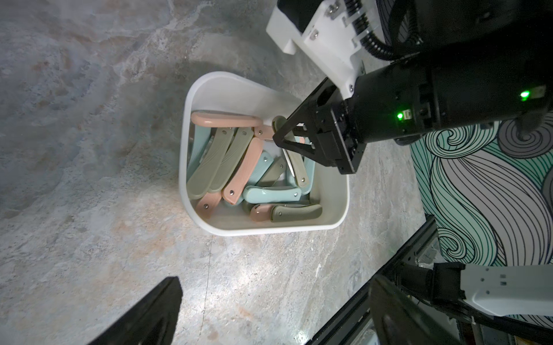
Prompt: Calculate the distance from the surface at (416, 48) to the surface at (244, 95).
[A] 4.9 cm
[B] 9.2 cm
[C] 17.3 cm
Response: [C] 17.3 cm

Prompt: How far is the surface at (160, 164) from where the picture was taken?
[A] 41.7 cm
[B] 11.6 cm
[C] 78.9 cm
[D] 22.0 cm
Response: [D] 22.0 cm

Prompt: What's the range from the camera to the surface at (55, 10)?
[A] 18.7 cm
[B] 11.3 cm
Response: [A] 18.7 cm

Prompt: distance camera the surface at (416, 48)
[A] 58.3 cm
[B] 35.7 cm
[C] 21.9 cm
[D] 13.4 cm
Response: [D] 13.4 cm

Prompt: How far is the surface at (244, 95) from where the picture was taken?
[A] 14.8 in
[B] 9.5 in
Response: [B] 9.5 in

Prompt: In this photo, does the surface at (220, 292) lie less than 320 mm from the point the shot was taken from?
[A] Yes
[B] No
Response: [A] Yes

